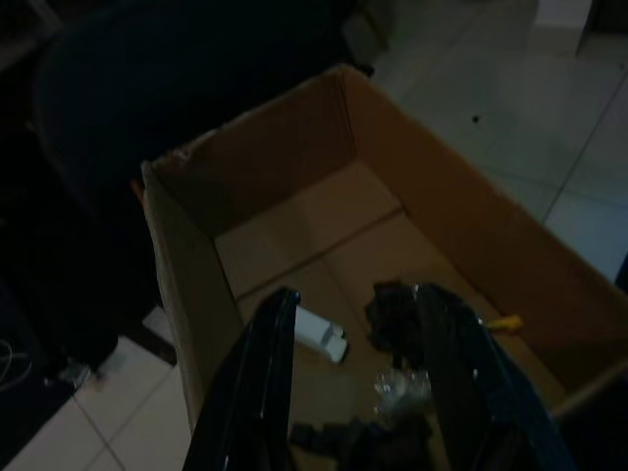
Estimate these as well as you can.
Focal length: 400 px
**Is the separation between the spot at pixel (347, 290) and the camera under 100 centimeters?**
yep

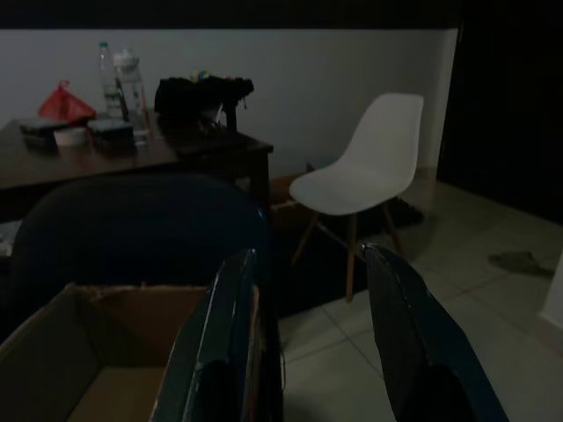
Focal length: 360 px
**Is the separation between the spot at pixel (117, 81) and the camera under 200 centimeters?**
yep

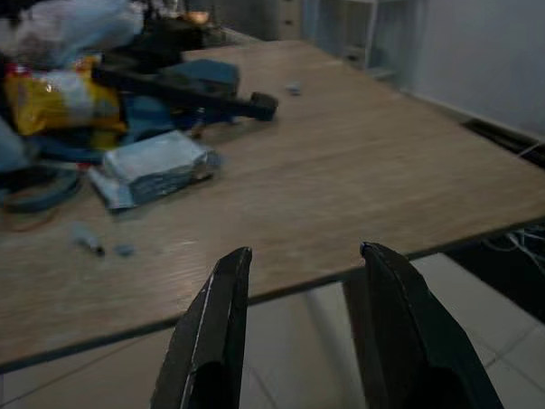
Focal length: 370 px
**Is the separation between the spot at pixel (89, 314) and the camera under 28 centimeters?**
yep

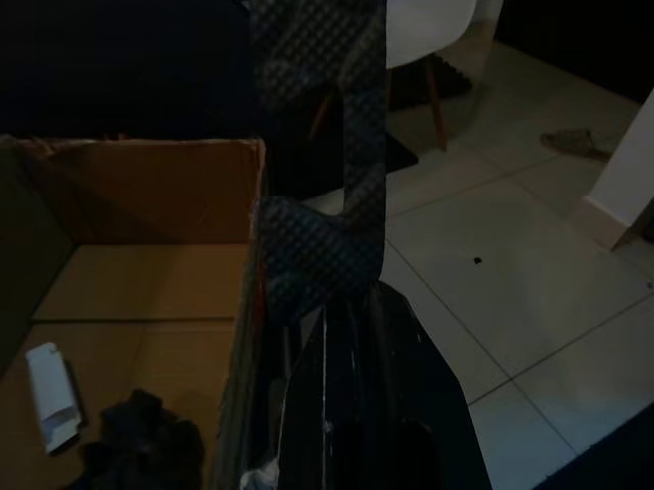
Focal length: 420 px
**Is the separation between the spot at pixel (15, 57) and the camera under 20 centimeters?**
nope

